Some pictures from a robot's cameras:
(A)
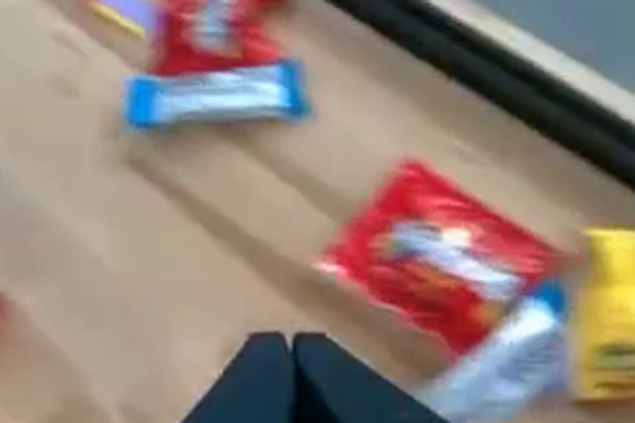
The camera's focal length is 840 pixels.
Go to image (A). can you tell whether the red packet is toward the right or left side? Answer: right
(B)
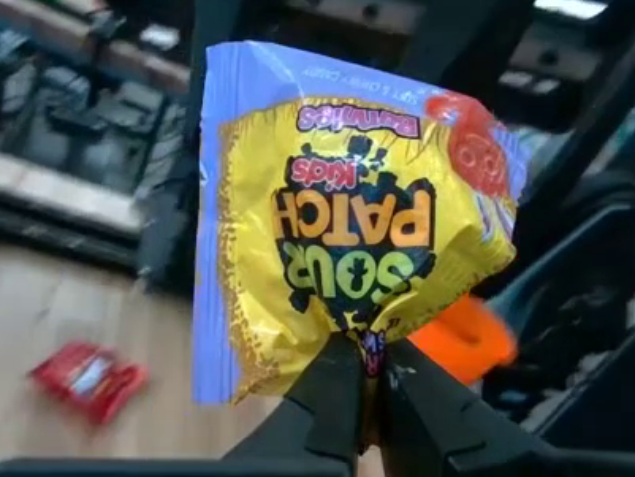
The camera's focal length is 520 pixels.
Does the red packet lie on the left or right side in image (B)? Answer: left
